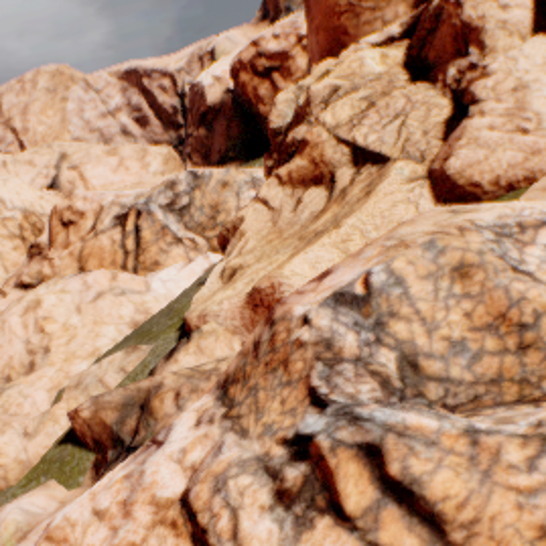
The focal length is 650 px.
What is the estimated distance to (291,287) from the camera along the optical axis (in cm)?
913

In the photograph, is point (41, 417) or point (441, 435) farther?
point (41, 417)

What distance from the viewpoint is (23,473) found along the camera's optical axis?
931 cm

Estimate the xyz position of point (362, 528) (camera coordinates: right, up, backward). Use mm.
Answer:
(581, -1713, -4237)

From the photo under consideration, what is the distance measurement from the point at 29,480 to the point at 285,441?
6.10 m

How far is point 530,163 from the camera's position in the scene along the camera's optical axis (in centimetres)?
933

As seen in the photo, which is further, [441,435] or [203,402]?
[203,402]

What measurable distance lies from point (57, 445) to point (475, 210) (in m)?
6.76

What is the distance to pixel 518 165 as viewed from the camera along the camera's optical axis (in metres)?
9.36

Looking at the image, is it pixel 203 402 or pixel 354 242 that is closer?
pixel 203 402

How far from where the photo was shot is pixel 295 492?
4.35m

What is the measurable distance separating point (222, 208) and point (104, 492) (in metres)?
25.1

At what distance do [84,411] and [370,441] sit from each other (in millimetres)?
5774

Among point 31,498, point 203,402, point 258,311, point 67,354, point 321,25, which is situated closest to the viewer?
point 203,402

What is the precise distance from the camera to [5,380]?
11.9 metres

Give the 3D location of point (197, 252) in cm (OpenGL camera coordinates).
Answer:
(-342, 74, -2861)

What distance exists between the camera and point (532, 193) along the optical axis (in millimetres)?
9114

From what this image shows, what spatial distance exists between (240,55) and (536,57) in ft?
218

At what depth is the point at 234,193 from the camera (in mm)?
29945

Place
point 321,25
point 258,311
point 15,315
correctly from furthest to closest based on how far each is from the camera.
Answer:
point 321,25
point 15,315
point 258,311

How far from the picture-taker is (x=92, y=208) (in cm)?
3339

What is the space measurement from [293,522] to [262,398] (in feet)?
3.59

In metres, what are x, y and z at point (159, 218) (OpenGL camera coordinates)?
(-5.30, 2.34, -29.70)
